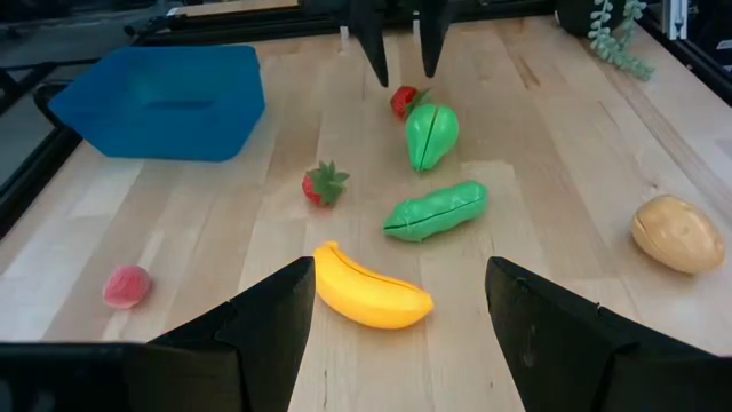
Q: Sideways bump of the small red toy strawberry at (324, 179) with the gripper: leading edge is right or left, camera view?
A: left
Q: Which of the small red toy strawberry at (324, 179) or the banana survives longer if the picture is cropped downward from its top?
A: the banana
